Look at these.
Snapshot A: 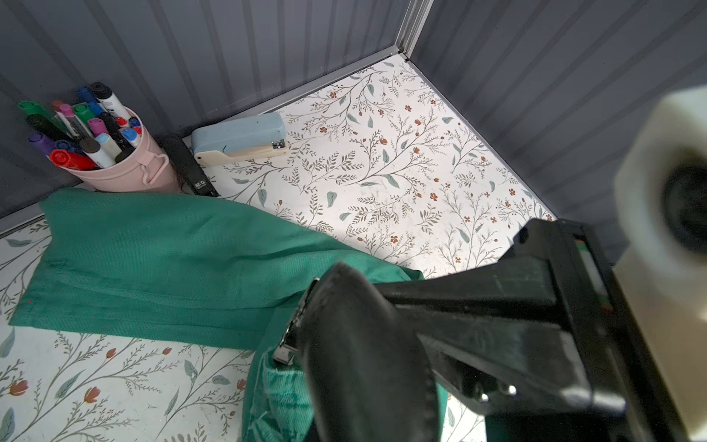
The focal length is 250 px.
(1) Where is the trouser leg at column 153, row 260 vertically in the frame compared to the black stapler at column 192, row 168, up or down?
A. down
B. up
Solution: A. down
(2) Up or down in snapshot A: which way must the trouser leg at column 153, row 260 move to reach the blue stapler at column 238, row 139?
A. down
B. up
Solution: B. up
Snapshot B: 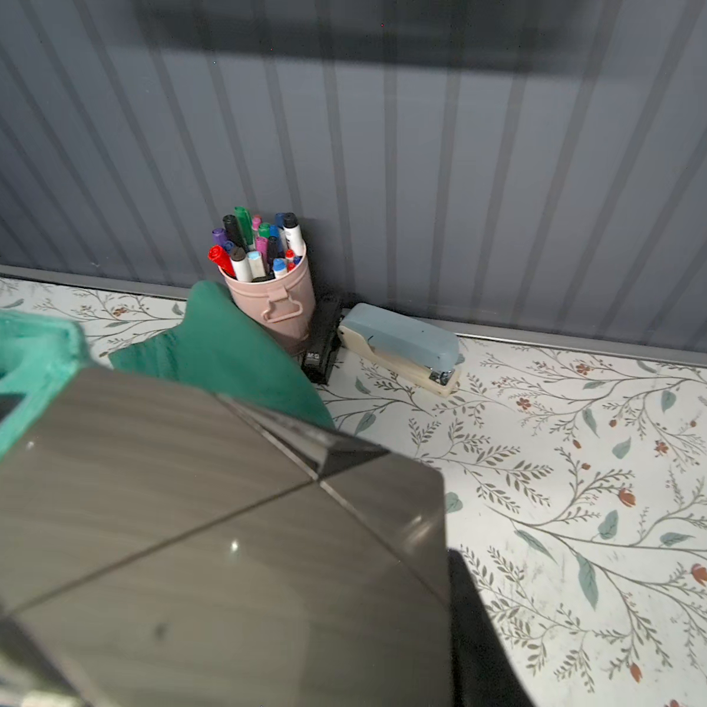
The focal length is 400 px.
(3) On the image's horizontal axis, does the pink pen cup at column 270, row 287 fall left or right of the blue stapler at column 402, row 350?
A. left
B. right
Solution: A. left
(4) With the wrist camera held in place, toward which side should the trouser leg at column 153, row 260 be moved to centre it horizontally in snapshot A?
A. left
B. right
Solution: B. right
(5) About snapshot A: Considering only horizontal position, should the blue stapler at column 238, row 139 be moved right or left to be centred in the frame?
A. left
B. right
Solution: B. right
